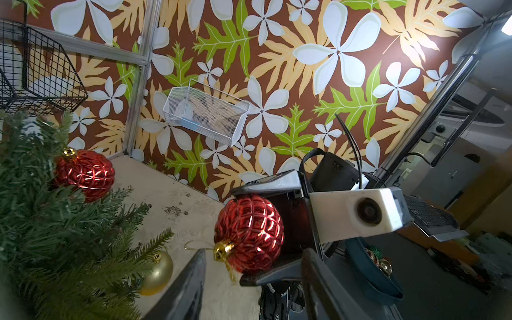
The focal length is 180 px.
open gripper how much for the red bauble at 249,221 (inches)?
around 2.0 in
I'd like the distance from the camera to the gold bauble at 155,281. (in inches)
around 10.3 in
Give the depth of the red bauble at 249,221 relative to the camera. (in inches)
around 4.9 in
